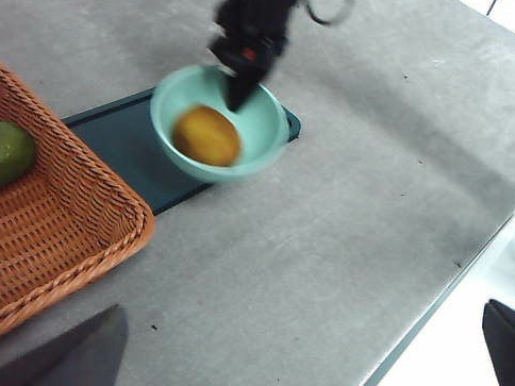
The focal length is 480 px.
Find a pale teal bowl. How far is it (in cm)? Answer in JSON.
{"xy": [260, 121], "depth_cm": 54.2}
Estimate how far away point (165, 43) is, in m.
0.687
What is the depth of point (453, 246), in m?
0.549
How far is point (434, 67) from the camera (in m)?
0.814
